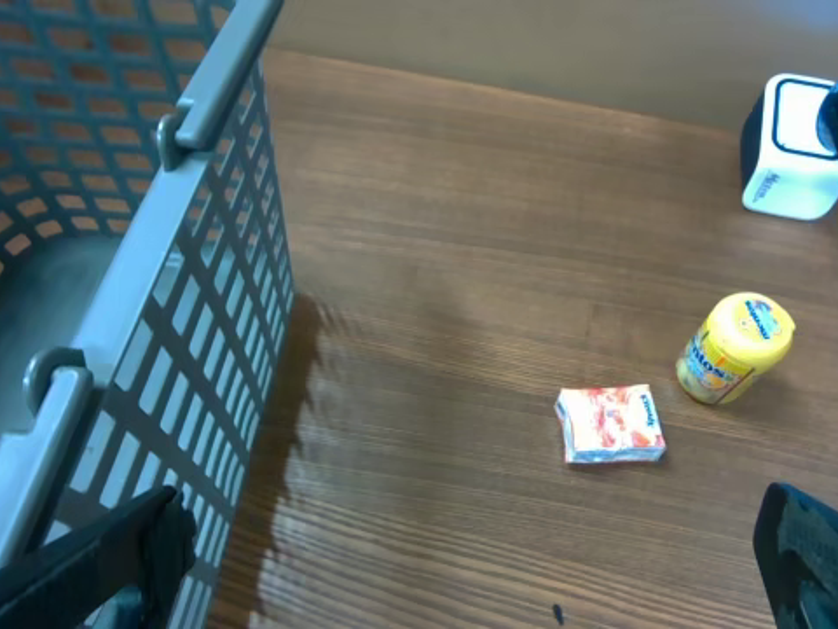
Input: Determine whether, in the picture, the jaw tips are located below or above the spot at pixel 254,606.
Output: above
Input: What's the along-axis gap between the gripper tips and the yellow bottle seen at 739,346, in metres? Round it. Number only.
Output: 0.28
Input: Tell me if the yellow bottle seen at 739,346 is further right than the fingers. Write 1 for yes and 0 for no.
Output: 1
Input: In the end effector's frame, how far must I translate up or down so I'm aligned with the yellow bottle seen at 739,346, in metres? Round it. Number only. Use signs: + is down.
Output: 0.12
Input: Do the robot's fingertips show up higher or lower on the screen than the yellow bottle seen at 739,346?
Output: lower
